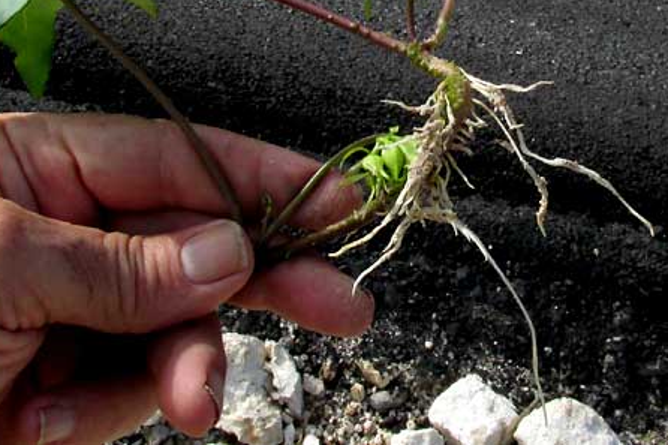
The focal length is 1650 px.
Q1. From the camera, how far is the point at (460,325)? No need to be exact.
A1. ~56 cm

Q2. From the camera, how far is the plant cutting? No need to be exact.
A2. ~42 cm

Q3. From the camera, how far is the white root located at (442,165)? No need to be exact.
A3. ~42 cm

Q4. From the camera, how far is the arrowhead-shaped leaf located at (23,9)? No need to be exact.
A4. ~42 cm

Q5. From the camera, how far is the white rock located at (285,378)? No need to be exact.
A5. ~54 cm

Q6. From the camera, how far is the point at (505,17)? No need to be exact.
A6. ~65 cm

